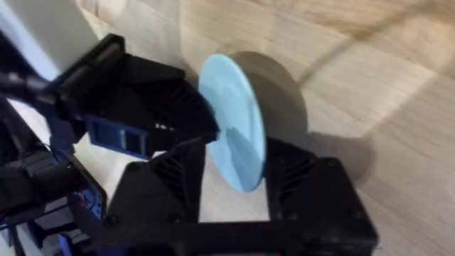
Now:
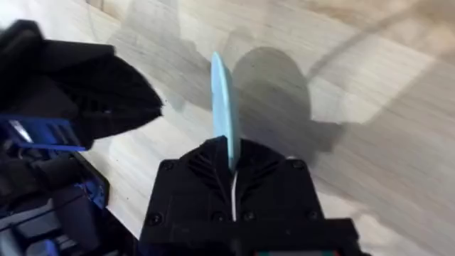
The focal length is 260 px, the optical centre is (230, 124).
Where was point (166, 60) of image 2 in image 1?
hidden
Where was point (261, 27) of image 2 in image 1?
[261, 41]
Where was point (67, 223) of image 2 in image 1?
[80, 219]
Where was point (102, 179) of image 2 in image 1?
[99, 190]
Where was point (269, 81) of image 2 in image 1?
[269, 103]
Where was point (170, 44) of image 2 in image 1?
[164, 55]
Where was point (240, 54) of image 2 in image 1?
hidden
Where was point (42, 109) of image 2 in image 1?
moved
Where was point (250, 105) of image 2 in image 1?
hidden
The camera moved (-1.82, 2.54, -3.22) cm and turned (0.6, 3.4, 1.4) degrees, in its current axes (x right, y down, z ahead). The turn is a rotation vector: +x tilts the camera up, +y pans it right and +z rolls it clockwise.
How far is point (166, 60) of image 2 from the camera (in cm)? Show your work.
In image 1: hidden, so can't triangulate
Estimated depth ~ 31.9 cm
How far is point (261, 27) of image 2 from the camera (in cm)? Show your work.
In image 1: (261, 41)
Lens distortion: small
Corrected for the turn = (261, 41) rotated by (-0.6, -3.4, -1.4) degrees = (243, 44)
Parallax in x = 243 - 261 = -18 px
Pixels from centre = 243 - 230 = 13 px
Depth = (focal length * move right - pixels from centre * move ahead) / parallax = (260 * (-1.82) - 13 * (-3.22)) / (-18) = (-473.2 - (-41.86)) / (-18) = -431.34 / (-18) = 24.0 cm
